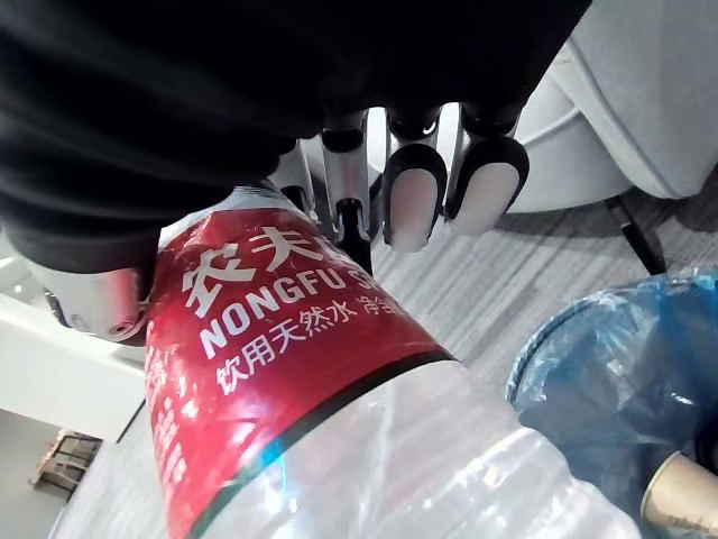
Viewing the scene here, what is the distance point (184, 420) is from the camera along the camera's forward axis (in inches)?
2.59

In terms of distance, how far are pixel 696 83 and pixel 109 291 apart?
0.594 metres

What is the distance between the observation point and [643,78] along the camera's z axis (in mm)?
350

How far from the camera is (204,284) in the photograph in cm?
7.4

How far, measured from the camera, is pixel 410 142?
10.7 centimetres

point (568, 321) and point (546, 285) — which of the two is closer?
point (568, 321)

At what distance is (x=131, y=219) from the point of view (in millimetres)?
63

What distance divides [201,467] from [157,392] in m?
0.023

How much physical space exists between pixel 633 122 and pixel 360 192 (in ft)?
1.334

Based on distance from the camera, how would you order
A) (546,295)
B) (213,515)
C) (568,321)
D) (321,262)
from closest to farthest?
(213,515), (321,262), (568,321), (546,295)

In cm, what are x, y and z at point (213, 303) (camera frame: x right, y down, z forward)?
(-2.9, 0.5, 7.2)

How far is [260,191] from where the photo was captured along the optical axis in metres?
0.100

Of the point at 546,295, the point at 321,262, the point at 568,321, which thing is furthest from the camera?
the point at 546,295

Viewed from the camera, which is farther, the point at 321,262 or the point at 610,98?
the point at 610,98

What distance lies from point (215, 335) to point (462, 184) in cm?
8.3

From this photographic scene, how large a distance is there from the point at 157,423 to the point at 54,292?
0.134ft

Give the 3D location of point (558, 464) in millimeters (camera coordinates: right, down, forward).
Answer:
(38, 33, 62)

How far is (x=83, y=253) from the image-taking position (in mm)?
68

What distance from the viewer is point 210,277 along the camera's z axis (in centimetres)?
7.5

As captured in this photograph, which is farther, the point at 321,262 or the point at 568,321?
the point at 568,321

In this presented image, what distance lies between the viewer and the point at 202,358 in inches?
2.67

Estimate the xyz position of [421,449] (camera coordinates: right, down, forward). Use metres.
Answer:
(0.012, 0.028, 0.057)

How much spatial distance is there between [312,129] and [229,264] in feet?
0.111
